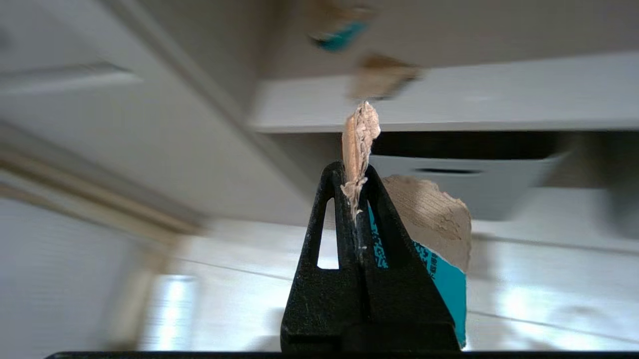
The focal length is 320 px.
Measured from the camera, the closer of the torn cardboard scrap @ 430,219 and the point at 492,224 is the torn cardboard scrap @ 430,219.
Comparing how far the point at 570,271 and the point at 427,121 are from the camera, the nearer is the point at 427,121.
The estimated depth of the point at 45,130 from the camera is 0.454 metres.
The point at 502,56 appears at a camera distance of 0.307 metres.
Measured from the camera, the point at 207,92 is 0.317 metres away.
